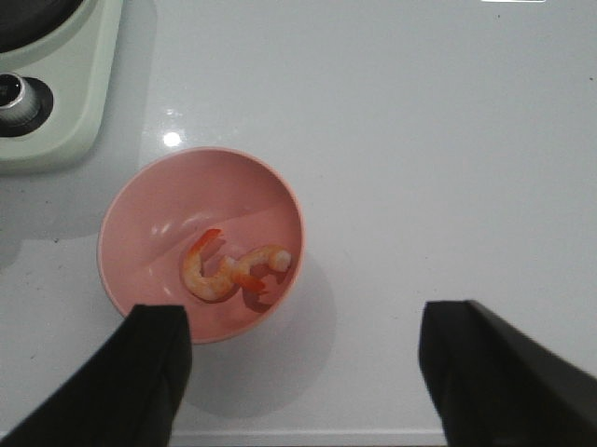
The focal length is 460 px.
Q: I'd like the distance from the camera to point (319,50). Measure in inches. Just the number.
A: 17.2
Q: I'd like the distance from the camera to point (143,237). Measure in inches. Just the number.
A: 13.2
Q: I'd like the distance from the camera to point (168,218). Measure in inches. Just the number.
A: 13.8
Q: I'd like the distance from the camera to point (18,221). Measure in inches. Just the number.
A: 14.6
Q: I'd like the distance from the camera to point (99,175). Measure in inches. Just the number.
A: 15.2
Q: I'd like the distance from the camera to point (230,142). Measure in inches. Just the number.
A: 15.7
